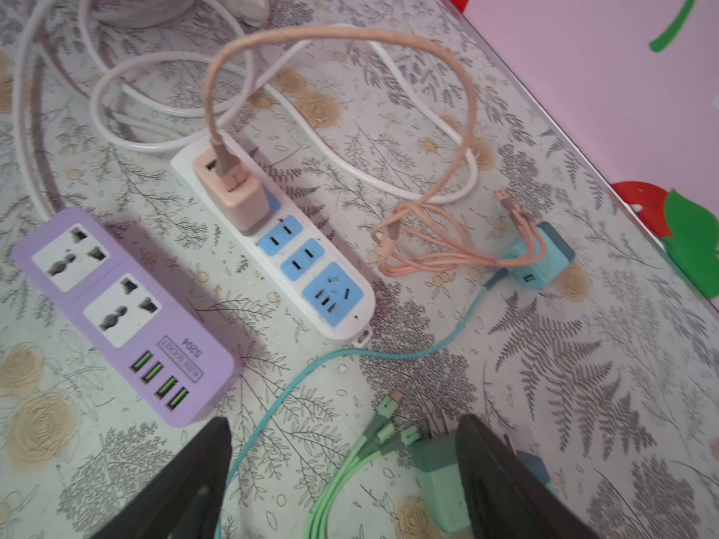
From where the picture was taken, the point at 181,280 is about 23 centimetres away.
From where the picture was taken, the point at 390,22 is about 36 centimetres away.
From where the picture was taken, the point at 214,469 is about 8 centimetres away.
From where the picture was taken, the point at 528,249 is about 26 centimetres away.
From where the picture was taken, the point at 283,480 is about 20 centimetres away.
